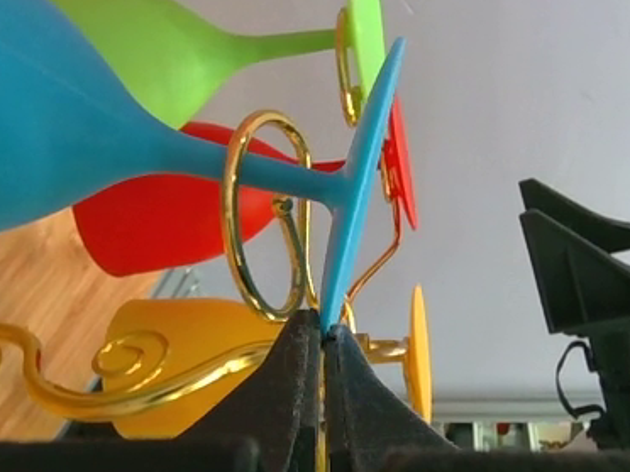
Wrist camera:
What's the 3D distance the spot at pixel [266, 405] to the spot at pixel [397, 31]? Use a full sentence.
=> Between the spot at pixel [266, 405] and the spot at pixel [397, 31], the distance is 66.8 centimeters.
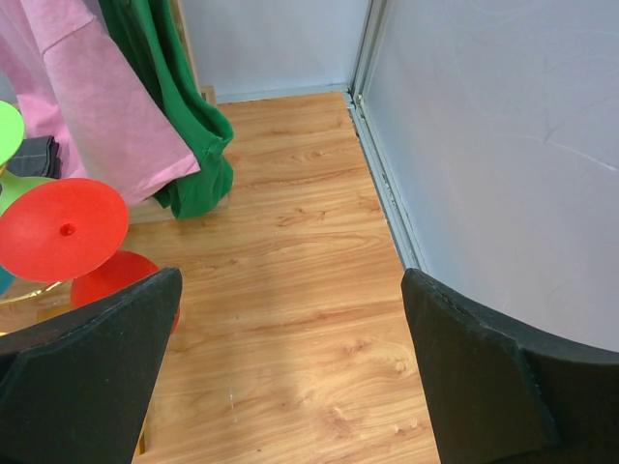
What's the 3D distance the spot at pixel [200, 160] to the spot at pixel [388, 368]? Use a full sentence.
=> Between the spot at pixel [200, 160] and the spot at pixel [388, 368], the distance is 38.0 centimeters.
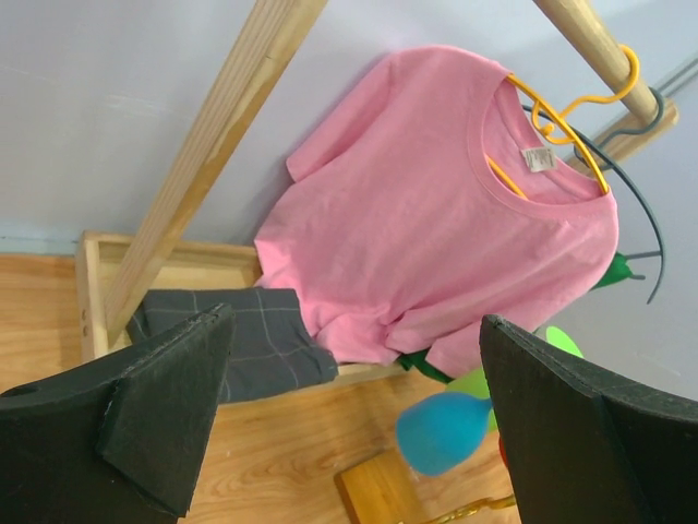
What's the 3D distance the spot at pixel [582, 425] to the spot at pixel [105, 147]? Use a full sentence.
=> Between the spot at pixel [582, 425] and the spot at pixel [105, 147], the distance is 54.5 centimeters.
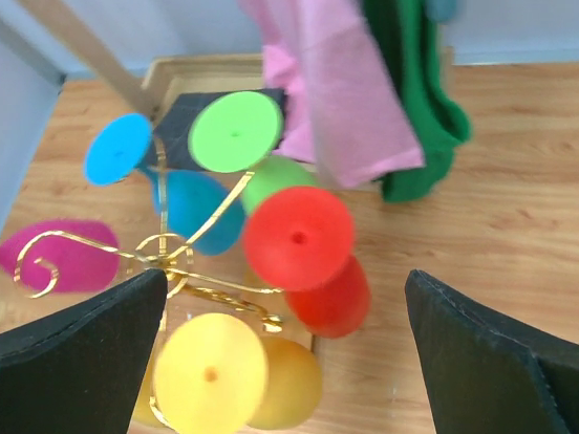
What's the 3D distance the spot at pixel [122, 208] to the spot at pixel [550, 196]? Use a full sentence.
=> Between the spot at pixel [122, 208] and the spot at pixel [550, 196], the distance is 71.8 centimeters.
